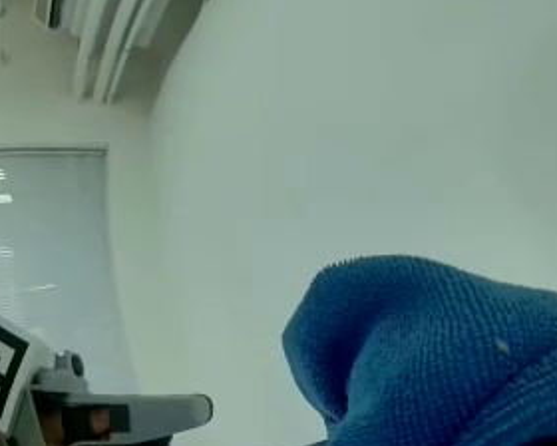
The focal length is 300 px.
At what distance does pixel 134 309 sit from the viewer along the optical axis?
6.354ft

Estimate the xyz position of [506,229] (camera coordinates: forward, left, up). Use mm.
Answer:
(351, -321, 1)

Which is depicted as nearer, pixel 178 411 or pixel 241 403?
pixel 178 411

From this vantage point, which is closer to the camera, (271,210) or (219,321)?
(271,210)

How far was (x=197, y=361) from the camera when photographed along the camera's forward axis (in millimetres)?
1231

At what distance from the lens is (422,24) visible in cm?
48.3

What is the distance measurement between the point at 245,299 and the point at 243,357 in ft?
0.645

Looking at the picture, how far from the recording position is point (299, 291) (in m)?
0.728

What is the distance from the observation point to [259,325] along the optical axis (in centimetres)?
87.6

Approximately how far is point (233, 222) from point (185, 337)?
651mm

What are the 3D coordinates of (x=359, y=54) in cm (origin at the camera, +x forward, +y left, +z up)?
(61.5, -14.4, 36.5)

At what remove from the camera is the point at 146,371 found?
1791 millimetres

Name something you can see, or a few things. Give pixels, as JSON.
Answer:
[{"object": "blue cloth", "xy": [464, 429]}]

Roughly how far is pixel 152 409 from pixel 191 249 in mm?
1110

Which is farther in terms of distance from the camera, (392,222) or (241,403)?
(241,403)

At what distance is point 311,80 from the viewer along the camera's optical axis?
741 millimetres

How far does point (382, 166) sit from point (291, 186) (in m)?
0.284

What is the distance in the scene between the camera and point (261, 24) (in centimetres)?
97.7
